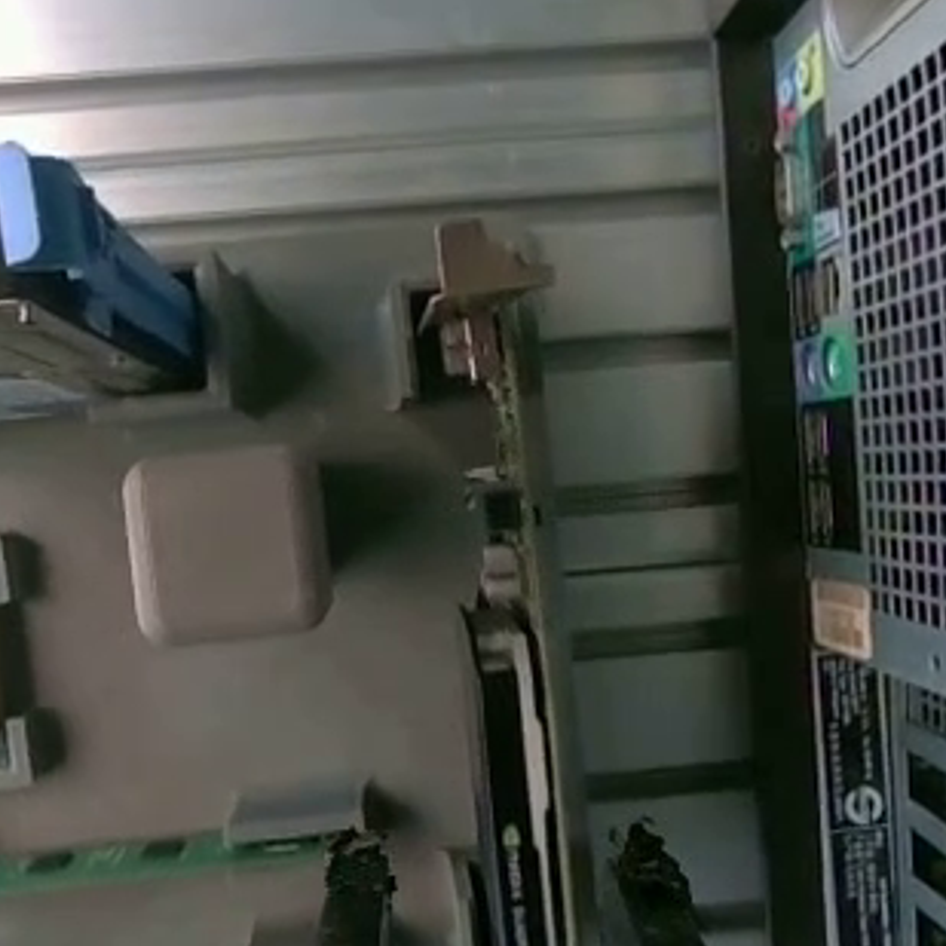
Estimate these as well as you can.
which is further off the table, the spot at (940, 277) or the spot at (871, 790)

The spot at (940, 277).

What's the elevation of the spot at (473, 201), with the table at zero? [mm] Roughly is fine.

0 millimetres.

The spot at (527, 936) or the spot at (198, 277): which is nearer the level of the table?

The spot at (198, 277).

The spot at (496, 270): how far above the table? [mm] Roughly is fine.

126 millimetres.

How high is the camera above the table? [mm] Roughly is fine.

328 millimetres.

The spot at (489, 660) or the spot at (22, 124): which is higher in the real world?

The spot at (489, 660).

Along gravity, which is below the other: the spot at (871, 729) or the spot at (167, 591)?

The spot at (871, 729).

